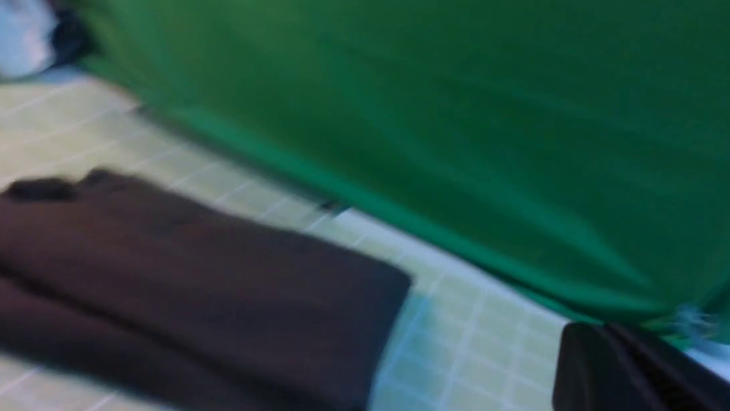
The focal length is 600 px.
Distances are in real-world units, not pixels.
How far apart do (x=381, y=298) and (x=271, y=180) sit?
0.876 feet

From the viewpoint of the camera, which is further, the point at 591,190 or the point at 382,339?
the point at 591,190

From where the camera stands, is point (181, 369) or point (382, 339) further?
point (382, 339)

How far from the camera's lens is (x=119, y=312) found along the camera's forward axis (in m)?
0.37

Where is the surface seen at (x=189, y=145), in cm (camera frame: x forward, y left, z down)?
(72.0, 20.6, -7.1)

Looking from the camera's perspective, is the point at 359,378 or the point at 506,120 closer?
the point at 359,378

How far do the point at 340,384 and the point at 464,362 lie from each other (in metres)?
0.16

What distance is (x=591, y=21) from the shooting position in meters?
0.56

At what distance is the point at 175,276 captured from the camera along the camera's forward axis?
16.06 inches

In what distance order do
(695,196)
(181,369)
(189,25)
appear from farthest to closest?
(189,25) > (695,196) > (181,369)

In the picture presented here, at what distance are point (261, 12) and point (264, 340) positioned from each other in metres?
0.46

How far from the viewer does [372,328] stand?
420mm

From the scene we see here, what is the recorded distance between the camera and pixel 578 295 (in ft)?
2.04

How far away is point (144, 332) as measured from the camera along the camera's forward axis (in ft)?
1.19

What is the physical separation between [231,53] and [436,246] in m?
0.34

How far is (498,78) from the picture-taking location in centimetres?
62.1

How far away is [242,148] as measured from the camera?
0.72 meters

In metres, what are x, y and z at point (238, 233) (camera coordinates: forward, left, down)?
(0.489, 0.101, 0.022)

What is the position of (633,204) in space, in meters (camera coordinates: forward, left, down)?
(0.595, -0.268, -0.001)

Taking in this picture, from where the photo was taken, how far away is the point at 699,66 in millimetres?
530

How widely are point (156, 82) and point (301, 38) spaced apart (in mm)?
216

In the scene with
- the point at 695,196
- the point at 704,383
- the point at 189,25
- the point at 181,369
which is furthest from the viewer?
the point at 189,25

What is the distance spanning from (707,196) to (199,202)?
47.2 cm
